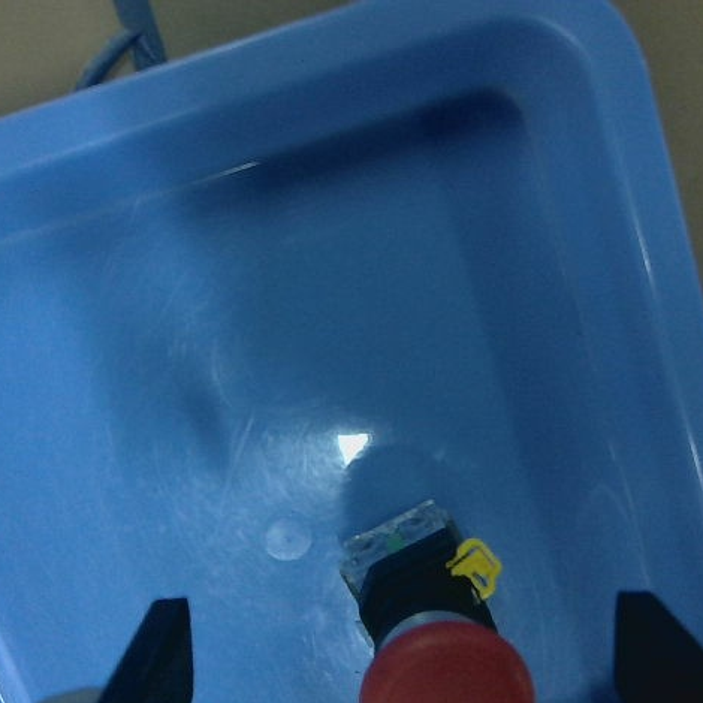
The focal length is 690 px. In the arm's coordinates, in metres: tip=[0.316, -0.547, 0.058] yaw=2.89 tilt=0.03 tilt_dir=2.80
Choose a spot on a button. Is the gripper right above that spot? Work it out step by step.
Button: pixel (437, 630)
Going straight down, the gripper lands at: (397, 610)
Offset right in the picture ~ 0.008 m
Offset up in the picture ~ 0.001 m
Picture right, in the arm's axes = (cos(yaw), sin(yaw)) = (cos(2.89), sin(2.89)) = (-0.969, 0.249)
Picture up, in the arm's axes = (-sin(yaw), cos(yaw)) = (-0.249, -0.969)
Move = offset right * picture right + offset up * picture up = 0.008 * (-0.969, 0.249) + 0.001 * (-0.249, -0.969) = (-0.008, 0.001) m
Goal = tip + move = (0.316, -0.547) + (-0.008, 0.001) = (0.308, -0.546) m
Distance to move = sqrt((-0.008)**2 + 0.001**2) = 0.008 m
Lined up (within 0.02 m)? 0.008 < 0.02, so yes
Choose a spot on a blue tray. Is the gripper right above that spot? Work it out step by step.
Blue tray: pixel (162, 299)
Going straight down, the gripper lands at: (397, 610)
Offset right in the picture ~ -0.063 m
Offset up in the picture ~ 0.072 m
Picture right, in the arm's axes = (cos(yaw), sin(yaw)) = (cos(2.89), sin(2.89)) = (-0.969, 0.249)
Picture up, in the arm's axes = (-sin(yaw), cos(yaw)) = (-0.249, -0.969)
Move = offset right * picture right + offset up * picture up = -0.063 * (-0.969, 0.249) + 0.072 * (-0.249, -0.969) = (0.043, -0.085) m
Goal = tip + move = (0.316, -0.547) + (0.043, -0.085) = (0.359, -0.632) m
Distance to move = sqrt(0.043**2 + (-0.085)**2) = 0.095 m
Lined up (within 0.02 m)? 0.095 >= 0.02, so no
